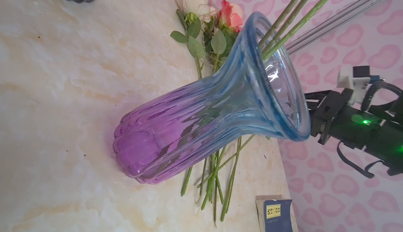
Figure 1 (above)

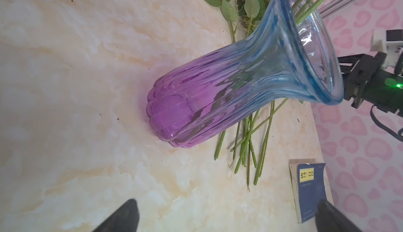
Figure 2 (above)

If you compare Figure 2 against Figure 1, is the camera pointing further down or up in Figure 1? up
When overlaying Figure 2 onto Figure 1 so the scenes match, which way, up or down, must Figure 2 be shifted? down
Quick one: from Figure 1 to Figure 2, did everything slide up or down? up
